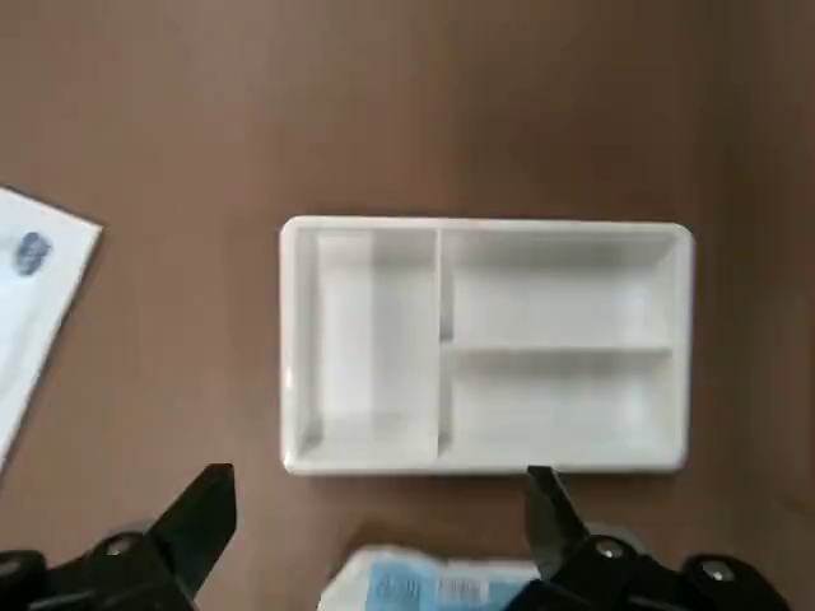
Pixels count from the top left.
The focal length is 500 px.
Query: How long is the tray at its longest point? (in cm) Digits only.
Result: 23.6
Query: width check, the tray vs 9 centimetres: is it wider
Answer yes or no.
Result: yes
